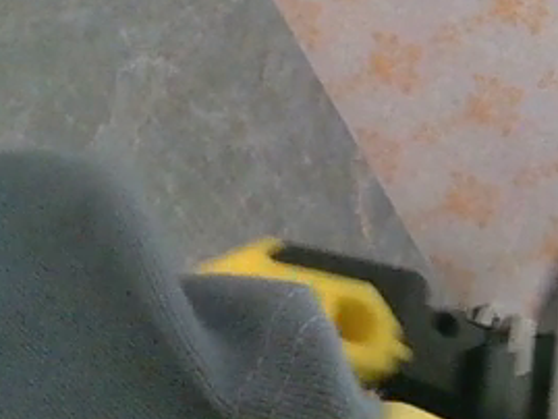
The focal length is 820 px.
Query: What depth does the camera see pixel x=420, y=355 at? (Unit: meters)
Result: about 0.184 m
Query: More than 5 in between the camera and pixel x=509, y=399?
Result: yes
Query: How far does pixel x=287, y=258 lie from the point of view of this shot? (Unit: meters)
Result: about 0.194 m
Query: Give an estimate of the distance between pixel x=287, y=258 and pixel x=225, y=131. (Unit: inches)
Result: about 14.5 in
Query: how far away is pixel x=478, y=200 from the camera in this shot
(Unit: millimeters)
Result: about 717 mm
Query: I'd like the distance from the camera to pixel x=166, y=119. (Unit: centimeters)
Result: about 51.5 cm
